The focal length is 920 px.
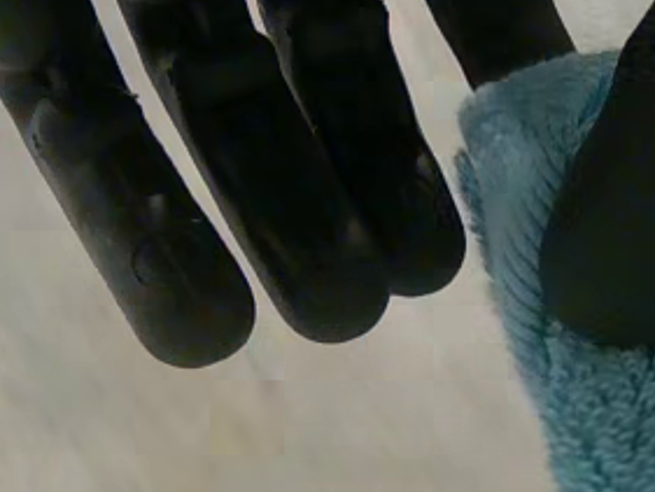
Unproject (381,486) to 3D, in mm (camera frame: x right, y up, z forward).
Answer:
(34, -152, 568)

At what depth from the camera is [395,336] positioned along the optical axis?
61.8 centimetres

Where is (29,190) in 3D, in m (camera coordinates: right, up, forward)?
(-0.227, 0.041, 0.743)

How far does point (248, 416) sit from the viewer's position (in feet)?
2.011

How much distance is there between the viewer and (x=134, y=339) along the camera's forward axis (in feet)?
2.168

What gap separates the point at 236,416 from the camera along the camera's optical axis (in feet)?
2.017

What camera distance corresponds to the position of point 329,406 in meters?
0.604

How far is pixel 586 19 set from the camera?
0.718 m

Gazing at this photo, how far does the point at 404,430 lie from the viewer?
1.914 feet

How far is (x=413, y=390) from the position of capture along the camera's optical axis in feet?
1.954

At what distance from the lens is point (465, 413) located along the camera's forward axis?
57.9 centimetres

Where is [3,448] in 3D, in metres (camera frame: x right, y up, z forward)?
(-0.220, -0.140, 0.641)
